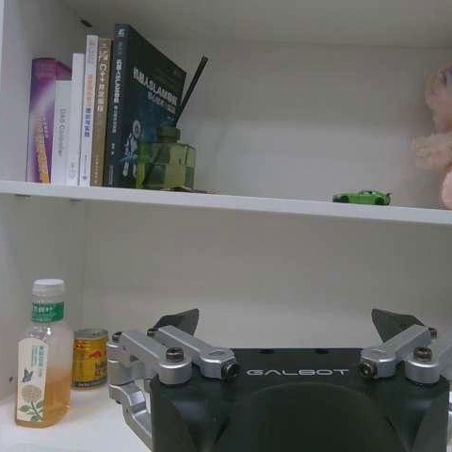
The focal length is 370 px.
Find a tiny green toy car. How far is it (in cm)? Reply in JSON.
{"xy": [364, 197], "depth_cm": 52.9}
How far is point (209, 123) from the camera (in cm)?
74.8
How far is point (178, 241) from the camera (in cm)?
75.6
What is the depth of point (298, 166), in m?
0.734
